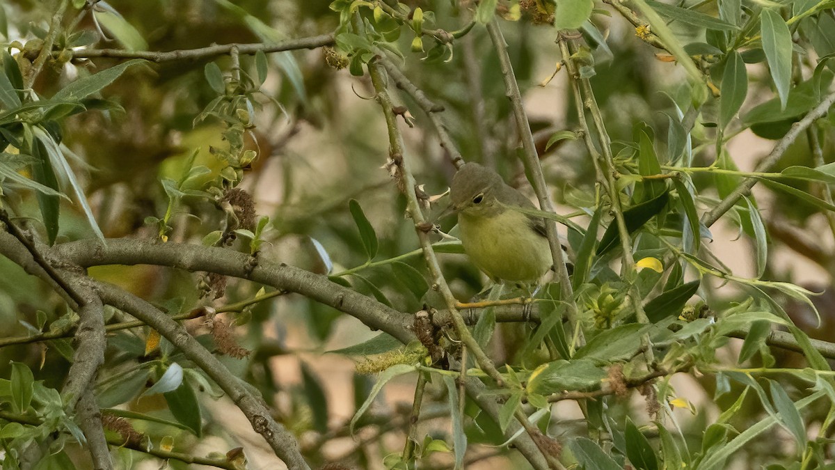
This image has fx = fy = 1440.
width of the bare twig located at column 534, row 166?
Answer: 0.4 centimetres
